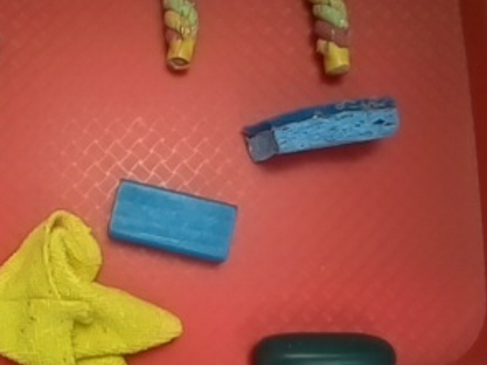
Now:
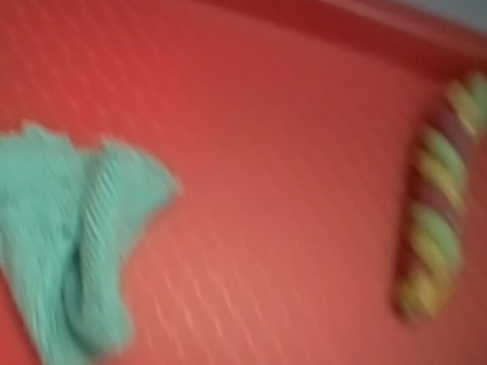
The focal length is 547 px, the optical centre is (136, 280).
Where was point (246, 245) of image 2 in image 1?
[55, 62]
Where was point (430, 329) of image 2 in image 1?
[200, 76]
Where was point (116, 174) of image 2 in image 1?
out of view
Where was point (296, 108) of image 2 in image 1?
out of view
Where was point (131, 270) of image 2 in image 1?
out of view
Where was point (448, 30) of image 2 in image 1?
out of view
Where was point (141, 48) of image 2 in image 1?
out of view
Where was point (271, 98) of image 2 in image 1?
out of view
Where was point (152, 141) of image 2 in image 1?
out of view
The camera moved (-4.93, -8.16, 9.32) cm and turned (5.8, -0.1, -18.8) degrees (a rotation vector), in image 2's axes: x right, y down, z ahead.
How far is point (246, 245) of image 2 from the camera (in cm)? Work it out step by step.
In image 1: (55, 62)
Lens distortion: small
With the camera's turn undone = (55, 62) rotated by (-5.8, 0.1, 18.8) degrees = (122, 109)
Parallax in y = 109 - 245 = -136 px
Pixels from centre = 109 - 280 = -171 px
Depth = (focal length * move down - pixels from centre * move ahead) / parallax = (547 * (-8.16) - (-171) * 9.32) / (-136) = (-4463.52 - (-1593.72)) / (-136) = -2869.8 / (-136) = 21.1 cm
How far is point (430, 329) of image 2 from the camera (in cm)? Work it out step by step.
In image 1: (200, 76)
Lens distortion: too large to triangulate
Depth by eye ≈ 20.5 cm
